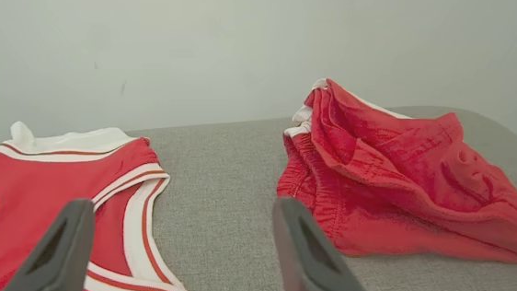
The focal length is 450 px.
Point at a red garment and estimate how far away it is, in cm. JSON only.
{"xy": [405, 195], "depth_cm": 27.6}
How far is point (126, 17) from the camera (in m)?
0.578
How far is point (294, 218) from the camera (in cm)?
9.8
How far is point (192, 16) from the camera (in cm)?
57.9
